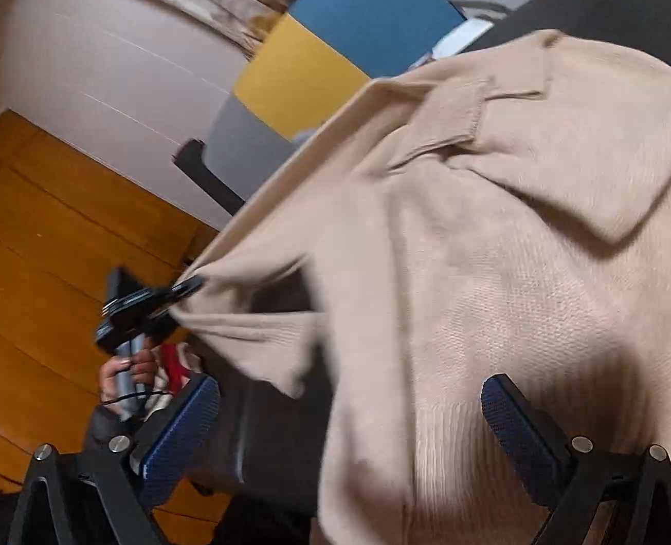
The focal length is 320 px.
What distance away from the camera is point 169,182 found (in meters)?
1.585

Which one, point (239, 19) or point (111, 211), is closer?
point (239, 19)

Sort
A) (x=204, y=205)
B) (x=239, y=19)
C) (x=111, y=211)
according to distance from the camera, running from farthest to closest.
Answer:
(x=204, y=205) → (x=111, y=211) → (x=239, y=19)

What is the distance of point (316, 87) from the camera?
92.4 cm

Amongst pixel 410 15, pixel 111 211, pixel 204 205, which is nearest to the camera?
pixel 410 15

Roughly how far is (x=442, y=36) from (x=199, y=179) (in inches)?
47.21

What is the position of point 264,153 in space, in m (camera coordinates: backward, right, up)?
(-1.152, -0.281, 0.463)

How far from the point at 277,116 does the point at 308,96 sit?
5.64 inches

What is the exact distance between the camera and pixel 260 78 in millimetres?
954

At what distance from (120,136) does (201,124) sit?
551 millimetres

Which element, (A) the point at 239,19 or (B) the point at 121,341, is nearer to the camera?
(B) the point at 121,341

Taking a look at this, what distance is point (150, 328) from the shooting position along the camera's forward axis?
0.421 m

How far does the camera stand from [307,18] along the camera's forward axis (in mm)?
776

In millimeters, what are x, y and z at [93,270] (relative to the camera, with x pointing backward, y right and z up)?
(-1171, -1146, 19)

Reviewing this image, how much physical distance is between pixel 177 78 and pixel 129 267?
931mm

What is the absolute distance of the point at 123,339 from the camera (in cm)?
38.9

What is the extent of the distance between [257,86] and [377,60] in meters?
0.437

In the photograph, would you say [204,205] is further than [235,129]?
Yes

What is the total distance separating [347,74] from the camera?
0.873 metres

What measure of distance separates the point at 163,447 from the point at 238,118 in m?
1.254

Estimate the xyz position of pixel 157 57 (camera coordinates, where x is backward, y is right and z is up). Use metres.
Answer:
(-1.034, -0.837, 0.996)

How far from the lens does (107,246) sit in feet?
4.208

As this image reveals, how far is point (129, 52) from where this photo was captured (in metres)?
0.988
